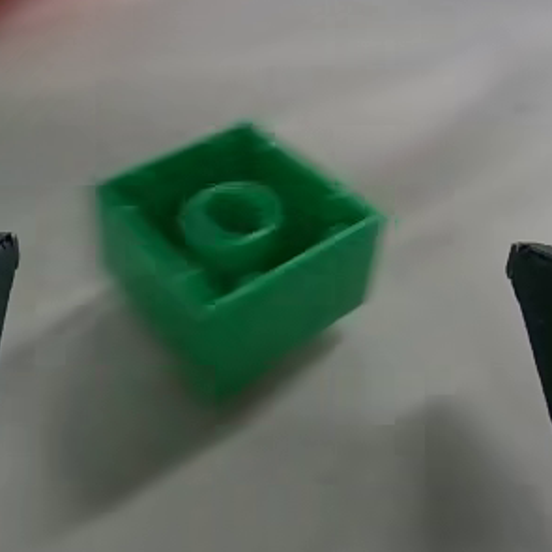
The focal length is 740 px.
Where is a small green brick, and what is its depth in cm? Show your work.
Pixel: (238, 276)
Endpoints: (178, 151), (313, 338)
Span in pixels = √((313 - 178)² + (338 - 151)²) = 231 px
Actual span ≈ 3.7 cm
Distance from the camera = focal length × actual span / span in pixels = 740 × 3.7 / 231 = 11.9 cm
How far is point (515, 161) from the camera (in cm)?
15.8
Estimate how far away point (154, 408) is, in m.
0.11
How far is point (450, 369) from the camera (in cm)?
11.8
